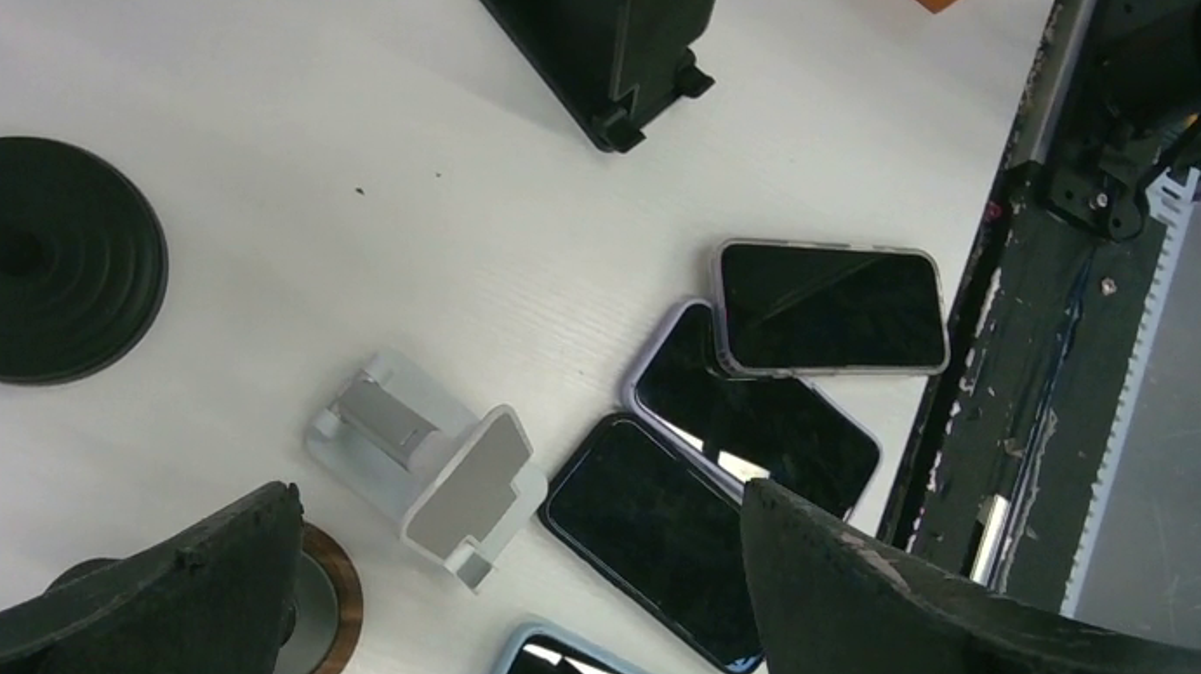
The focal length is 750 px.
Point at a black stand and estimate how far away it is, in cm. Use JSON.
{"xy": [21, 240], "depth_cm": 31.3}
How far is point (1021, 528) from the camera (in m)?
0.455
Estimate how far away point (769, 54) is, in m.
0.436
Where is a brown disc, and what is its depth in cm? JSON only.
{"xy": [318, 546], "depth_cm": 35.9}
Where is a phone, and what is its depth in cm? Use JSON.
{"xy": [826, 310], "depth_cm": 42.1}
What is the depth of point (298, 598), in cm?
34.8
